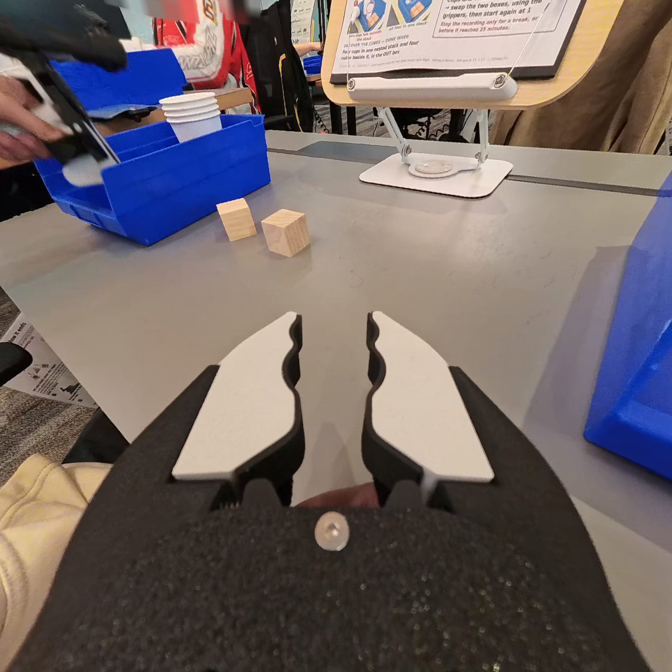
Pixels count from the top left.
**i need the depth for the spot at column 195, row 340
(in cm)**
The camera is 26.4 cm from the spot at column 195, row 340.

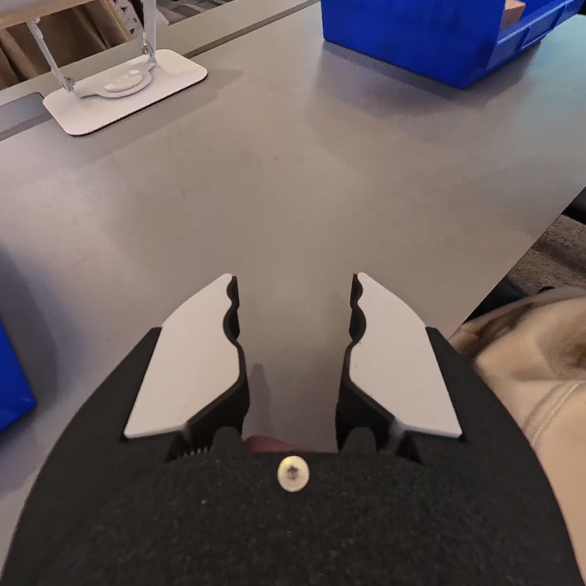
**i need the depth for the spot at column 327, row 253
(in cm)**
The camera is 22.4 cm from the spot at column 327, row 253.

